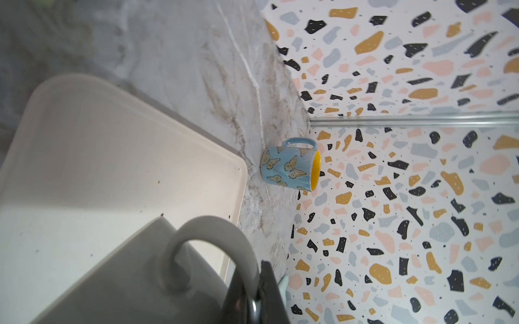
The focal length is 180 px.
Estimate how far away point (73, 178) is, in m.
0.144
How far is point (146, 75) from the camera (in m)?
0.185
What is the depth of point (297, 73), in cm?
53.6
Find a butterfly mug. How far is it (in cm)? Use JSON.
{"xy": [290, 165], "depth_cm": 37.1}
